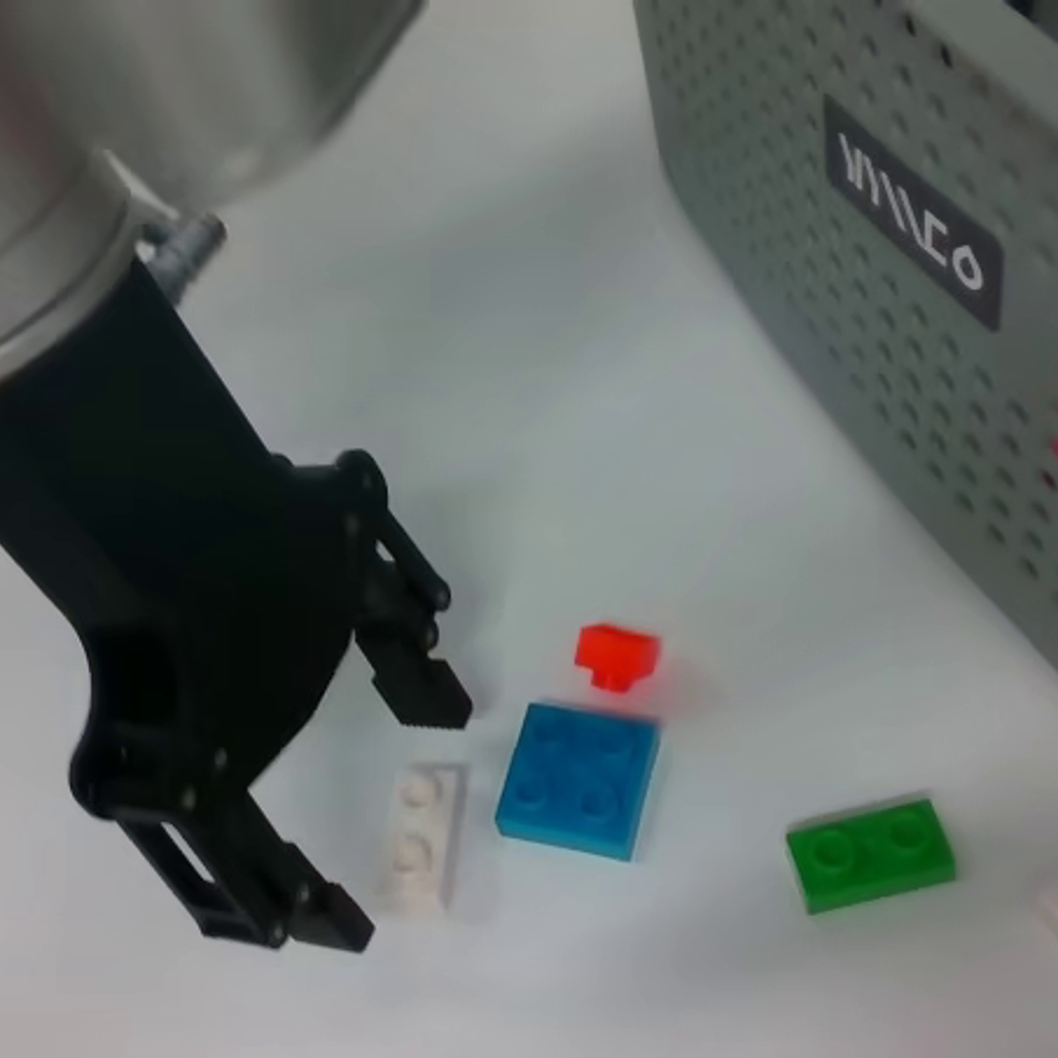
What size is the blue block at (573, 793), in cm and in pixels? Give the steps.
True size ≈ 3.2 cm
Edges: (563, 847), (590, 712)
Size in pixels = √((590 − 563)² + (847 − 712)²) = 138 px
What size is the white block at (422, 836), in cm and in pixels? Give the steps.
True size ≈ 3.6 cm
Edges: (412, 911), (433, 763)
Size in pixels = √((433 − 412)² + (911 − 763)²) = 149 px
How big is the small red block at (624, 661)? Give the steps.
True size ≈ 1.9 cm
Edges: (577, 648), (653, 669)
Size in pixels = √((653 − 577)² + (669 − 648)²) = 79 px
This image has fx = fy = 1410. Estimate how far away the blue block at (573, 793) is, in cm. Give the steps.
Depth = focal length × true size ÷ size in pixels = 1410 × 3.2 ÷ 138 = 32.7 cm
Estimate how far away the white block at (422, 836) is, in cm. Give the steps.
Depth = focal length × true size ÷ size in pixels = 1410 × 3.6 ÷ 149 = 34.1 cm
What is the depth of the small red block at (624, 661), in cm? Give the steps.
Depth = focal length × true size ÷ size in pixels = 1410 × 1.9 ÷ 79 = 33.9 cm
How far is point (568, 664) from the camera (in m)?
0.348
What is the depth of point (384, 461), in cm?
39.6
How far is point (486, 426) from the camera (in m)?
0.394
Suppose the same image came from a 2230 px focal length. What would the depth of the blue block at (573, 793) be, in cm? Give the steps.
Depth = focal length × true size ÷ size in pixels = 2230 × 3.2 ÷ 138 = 51.7 cm
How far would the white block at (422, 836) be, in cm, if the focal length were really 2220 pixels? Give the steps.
Depth = focal length × true size ÷ size in pixels = 2220 × 3.6 ÷ 149 = 53.6 cm
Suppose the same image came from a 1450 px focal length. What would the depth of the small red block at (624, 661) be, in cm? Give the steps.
Depth = focal length × true size ÷ size in pixels = 1450 × 1.9 ÷ 79 = 34.9 cm
